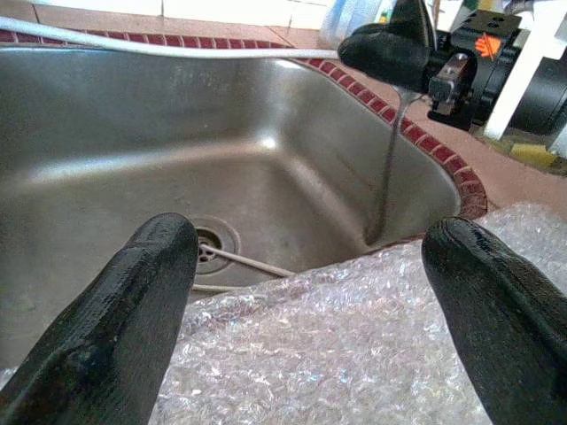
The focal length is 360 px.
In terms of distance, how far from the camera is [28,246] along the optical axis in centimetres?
32.7

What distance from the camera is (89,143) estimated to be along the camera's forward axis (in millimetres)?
391

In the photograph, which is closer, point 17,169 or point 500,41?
point 500,41

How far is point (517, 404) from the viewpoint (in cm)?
6.7

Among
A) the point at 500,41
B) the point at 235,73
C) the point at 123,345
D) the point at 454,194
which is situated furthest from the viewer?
the point at 235,73

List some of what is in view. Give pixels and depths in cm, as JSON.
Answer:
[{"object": "thin stick", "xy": [252, 263], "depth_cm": 38.5}]

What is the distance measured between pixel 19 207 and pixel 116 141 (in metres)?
0.119

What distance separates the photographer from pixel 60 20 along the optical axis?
341 mm

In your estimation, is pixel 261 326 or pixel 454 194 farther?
pixel 454 194

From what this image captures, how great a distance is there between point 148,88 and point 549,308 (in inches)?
16.07

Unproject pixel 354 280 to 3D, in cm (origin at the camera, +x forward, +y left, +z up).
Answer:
(16.8, -3.2, -3.1)

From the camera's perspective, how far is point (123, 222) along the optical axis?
0.382 metres

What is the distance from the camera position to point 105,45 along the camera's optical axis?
337mm

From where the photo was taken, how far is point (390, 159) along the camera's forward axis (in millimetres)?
390

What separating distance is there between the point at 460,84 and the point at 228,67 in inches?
11.84

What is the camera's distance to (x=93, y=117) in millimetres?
375

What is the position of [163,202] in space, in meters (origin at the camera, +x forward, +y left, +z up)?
(0.416, 0.144, 0.014)
